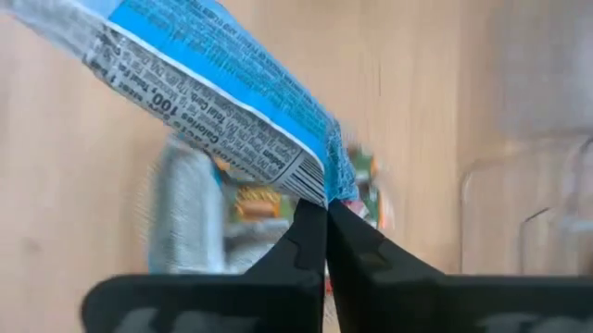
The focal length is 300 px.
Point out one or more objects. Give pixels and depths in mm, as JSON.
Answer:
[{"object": "blue-and-white bar", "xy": [200, 88], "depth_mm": 77}]

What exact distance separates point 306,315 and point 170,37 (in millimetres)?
70

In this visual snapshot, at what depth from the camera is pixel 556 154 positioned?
28.3 cm

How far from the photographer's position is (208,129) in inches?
3.28

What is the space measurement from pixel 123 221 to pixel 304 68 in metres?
0.20

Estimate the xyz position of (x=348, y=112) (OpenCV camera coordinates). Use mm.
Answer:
(48, -48, 264)

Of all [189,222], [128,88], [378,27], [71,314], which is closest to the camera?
[128,88]

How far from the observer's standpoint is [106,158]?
0.788 ft

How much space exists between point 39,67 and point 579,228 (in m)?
0.49

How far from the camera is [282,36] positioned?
26.2 centimetres

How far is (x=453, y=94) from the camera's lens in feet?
0.90

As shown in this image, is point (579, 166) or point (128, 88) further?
point (579, 166)

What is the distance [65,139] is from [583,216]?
1.520 ft

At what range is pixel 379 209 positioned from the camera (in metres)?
0.23

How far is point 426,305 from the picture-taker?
0.130 feet

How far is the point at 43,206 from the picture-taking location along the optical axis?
23.3 centimetres

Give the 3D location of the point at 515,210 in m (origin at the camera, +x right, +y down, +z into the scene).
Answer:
(0.204, 0.040, 0.275)

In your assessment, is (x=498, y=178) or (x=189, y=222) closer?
(x=189, y=222)
